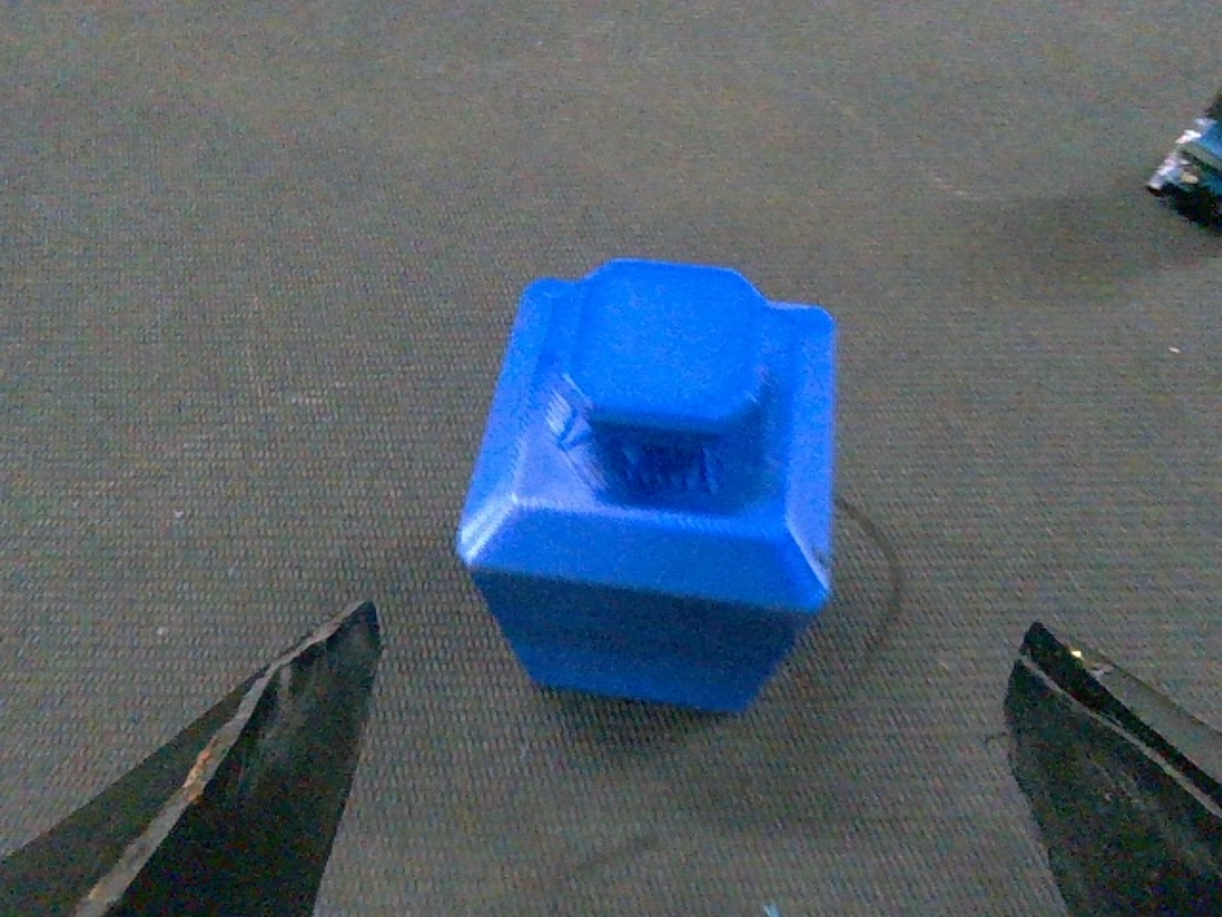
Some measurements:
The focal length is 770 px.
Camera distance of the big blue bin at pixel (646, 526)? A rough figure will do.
9 cm
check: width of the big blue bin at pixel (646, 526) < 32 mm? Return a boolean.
False
